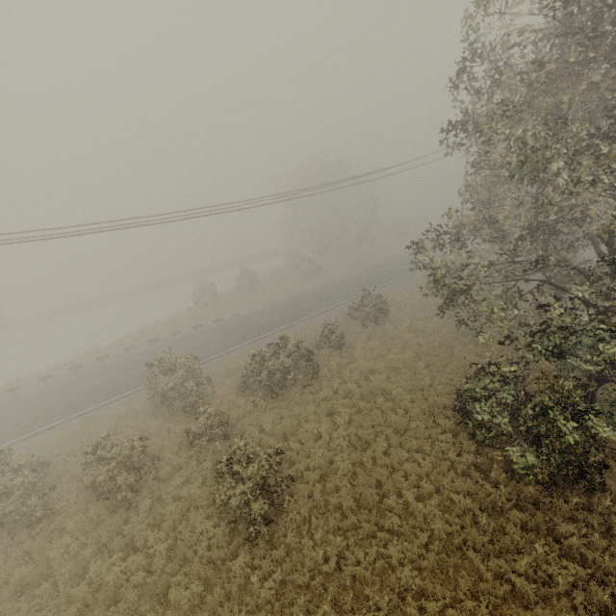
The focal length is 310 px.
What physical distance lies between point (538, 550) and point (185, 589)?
34.1 feet

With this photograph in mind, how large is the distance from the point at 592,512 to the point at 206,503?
1292cm

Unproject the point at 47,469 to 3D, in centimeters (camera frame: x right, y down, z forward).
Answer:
(-1329, 823, 1572)

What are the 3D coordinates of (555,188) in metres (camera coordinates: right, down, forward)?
(6.11, -2.96, 7.60)

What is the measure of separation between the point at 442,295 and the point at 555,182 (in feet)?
19.7

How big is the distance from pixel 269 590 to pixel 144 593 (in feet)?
12.5

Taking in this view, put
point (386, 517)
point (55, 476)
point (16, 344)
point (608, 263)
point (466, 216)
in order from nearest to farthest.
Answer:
point (608, 263), point (386, 517), point (466, 216), point (55, 476), point (16, 344)

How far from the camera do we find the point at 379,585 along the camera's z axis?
28.8ft

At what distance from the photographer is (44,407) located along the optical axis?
2105cm

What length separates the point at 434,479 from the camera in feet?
37.7

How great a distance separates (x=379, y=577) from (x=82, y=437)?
17312mm

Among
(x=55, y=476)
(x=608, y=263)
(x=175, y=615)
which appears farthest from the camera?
(x=55, y=476)

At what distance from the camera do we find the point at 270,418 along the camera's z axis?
15.7m

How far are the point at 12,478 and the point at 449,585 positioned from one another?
16.3 meters

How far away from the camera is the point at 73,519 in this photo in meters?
12.1

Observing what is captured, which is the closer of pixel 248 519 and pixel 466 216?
pixel 248 519

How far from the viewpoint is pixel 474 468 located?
11.6 m

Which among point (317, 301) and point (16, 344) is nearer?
point (317, 301)

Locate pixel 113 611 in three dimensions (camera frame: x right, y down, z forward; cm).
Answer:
(-584, 910, 923)

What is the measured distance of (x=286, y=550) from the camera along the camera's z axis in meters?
10.1

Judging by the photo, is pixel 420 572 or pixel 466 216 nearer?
pixel 420 572
